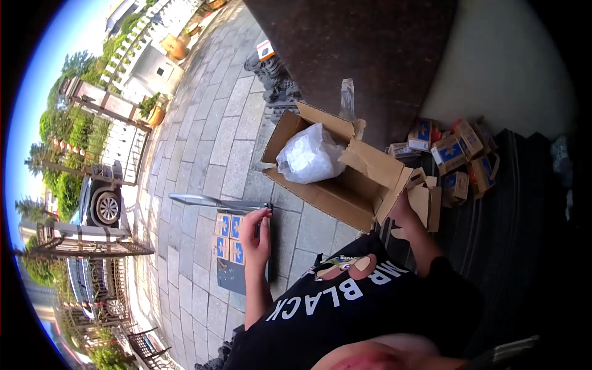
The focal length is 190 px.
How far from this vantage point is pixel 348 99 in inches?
10.23

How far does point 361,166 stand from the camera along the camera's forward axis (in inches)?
10.96

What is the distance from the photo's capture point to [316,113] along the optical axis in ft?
0.992

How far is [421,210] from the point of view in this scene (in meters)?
0.895

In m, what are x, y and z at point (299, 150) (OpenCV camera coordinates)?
(0.003, -0.047, 0.287)

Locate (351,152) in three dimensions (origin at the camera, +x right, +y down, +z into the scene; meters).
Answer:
(0.085, -0.046, 0.289)

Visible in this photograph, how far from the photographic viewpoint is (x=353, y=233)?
1.421 metres

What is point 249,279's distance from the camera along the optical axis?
397 mm

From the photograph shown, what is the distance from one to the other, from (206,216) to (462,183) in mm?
2363

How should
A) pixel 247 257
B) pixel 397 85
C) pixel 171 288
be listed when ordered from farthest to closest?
pixel 171 288
pixel 397 85
pixel 247 257

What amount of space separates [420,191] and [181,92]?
3.668 m

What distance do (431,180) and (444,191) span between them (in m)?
0.192

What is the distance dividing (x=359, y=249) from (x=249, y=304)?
458 millimetres

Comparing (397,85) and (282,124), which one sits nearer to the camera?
(282,124)

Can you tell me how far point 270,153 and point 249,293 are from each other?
339 mm

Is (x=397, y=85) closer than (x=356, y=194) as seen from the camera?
No

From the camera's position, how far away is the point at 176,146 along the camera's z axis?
2403 millimetres

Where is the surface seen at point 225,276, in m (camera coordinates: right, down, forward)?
(-0.693, 0.910, 1.575)

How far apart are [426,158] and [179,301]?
327.5 cm

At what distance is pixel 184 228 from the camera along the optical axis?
208.5 centimetres

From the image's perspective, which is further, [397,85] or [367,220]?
[397,85]

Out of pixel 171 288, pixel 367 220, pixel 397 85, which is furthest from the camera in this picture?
pixel 171 288

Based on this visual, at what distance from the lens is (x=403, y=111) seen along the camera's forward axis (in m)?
0.817
